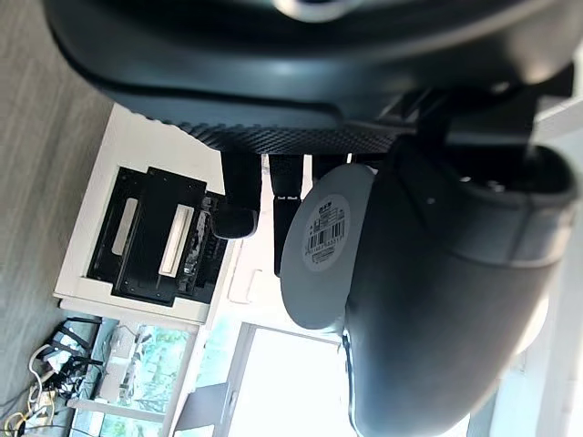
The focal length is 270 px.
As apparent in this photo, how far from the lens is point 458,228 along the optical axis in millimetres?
45

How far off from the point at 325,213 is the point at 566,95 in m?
0.067

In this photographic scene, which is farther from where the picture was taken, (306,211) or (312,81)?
(306,211)

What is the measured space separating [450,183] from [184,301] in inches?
62.17

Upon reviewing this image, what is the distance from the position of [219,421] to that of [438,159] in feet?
6.083

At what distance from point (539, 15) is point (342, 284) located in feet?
0.217

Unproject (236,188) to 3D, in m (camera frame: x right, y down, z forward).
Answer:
(-0.034, -0.021, 0.135)

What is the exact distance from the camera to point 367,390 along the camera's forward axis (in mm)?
64

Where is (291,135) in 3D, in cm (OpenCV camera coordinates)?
(-0.4, -2.6, 7.5)

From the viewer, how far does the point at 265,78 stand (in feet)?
0.149

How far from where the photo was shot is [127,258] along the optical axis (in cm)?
110.0

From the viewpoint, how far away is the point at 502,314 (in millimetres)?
48

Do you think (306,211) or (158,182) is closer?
(306,211)

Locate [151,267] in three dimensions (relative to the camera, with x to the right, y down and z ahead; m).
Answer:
(-0.628, 0.153, 1.111)

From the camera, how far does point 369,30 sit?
40 mm

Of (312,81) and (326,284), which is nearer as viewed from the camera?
(312,81)

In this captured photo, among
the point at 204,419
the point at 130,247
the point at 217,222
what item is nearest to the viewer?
the point at 217,222

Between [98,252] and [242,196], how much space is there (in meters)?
1.615

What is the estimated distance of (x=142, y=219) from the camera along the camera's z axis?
1118mm

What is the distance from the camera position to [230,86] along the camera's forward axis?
0.155 feet

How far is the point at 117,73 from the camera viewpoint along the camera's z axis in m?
0.046

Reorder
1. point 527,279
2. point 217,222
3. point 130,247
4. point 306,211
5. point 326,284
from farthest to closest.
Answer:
point 130,247
point 217,222
point 306,211
point 326,284
point 527,279
